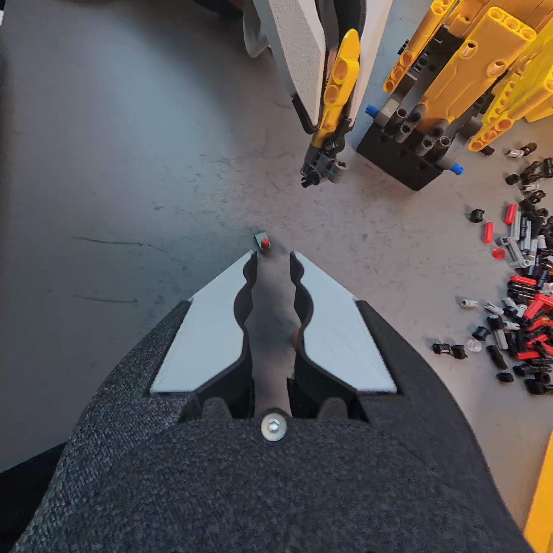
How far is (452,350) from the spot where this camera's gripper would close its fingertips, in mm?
136

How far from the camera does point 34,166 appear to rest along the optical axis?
5.96 inches

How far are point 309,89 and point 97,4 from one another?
211 millimetres

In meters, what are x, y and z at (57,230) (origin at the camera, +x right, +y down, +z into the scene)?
(-0.139, -0.029, 0.147)

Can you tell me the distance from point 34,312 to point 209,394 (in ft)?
0.48

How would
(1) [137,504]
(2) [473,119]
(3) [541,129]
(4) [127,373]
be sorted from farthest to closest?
(3) [541,129] > (2) [473,119] > (4) [127,373] > (1) [137,504]

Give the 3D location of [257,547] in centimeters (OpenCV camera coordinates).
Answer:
(-0.3, 4.3, 3.7)

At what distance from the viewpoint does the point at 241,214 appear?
161 millimetres

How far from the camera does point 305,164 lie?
0.12 meters

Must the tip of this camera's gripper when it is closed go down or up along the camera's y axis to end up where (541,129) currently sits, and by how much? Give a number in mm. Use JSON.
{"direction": "up", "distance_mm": 109}

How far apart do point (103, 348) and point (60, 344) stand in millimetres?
24

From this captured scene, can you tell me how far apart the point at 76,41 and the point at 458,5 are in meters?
0.26

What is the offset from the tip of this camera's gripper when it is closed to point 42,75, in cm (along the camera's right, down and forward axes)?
(-16.2, -12.5, 0.8)

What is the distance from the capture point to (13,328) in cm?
13.6

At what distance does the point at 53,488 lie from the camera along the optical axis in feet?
0.15

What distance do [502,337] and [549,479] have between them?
3.40 inches

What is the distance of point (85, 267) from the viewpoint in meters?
0.14

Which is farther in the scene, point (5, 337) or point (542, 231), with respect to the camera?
point (542, 231)

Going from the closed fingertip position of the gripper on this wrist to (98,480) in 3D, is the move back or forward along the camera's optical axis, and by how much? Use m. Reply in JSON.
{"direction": "back", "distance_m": 0.106}

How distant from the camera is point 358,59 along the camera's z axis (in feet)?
0.30

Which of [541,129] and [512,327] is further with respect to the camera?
[541,129]

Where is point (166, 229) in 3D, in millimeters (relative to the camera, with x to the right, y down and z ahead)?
(-73, -31, 154)

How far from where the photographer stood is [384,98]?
186 millimetres

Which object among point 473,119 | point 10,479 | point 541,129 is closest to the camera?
point 10,479

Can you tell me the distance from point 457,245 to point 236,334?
18.1 cm

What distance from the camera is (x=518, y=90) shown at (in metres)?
0.13
